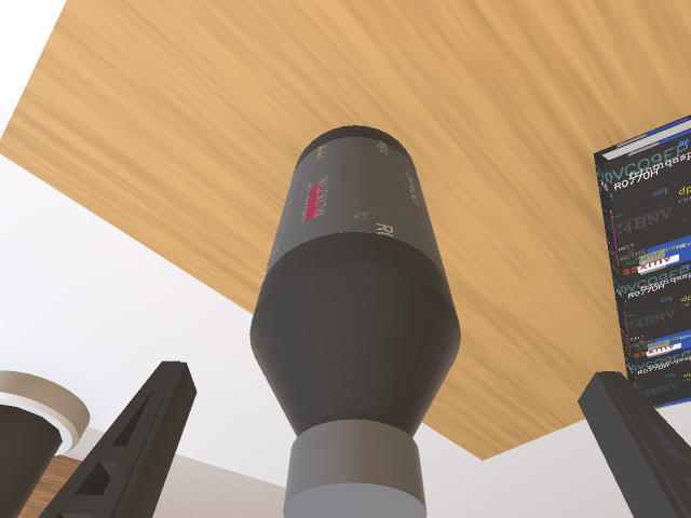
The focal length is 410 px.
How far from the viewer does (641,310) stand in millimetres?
238

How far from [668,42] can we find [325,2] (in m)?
0.14

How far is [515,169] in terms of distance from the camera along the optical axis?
0.20 metres

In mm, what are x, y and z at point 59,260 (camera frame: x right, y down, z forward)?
(-168, 1, 239)

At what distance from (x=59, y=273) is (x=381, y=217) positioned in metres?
0.22

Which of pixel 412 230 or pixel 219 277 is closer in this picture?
pixel 412 230

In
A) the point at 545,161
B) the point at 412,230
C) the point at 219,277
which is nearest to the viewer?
the point at 412,230

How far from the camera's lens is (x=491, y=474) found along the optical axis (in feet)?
1.26

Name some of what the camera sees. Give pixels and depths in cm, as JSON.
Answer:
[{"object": "bottle", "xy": [355, 327], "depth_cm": 9.7}]

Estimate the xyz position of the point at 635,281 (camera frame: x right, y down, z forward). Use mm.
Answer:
(161, 12, 225)

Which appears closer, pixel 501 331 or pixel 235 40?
pixel 235 40

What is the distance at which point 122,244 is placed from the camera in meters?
0.23

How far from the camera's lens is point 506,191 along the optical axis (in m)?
0.21

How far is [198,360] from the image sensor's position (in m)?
0.29

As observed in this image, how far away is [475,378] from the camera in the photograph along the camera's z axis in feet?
0.97

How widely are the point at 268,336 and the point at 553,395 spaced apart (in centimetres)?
28.0

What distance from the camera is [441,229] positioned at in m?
0.22

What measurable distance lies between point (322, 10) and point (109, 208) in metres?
0.15
